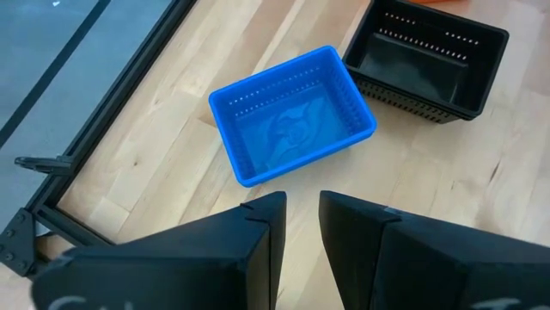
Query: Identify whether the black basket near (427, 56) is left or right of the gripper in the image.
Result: right
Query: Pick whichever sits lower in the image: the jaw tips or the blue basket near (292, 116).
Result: the jaw tips
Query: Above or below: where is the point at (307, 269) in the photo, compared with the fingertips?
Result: below
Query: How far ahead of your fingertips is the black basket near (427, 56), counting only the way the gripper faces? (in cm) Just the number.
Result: 31.0
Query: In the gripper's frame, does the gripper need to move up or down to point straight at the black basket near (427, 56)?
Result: up
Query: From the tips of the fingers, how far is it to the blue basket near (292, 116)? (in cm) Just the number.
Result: 26.7
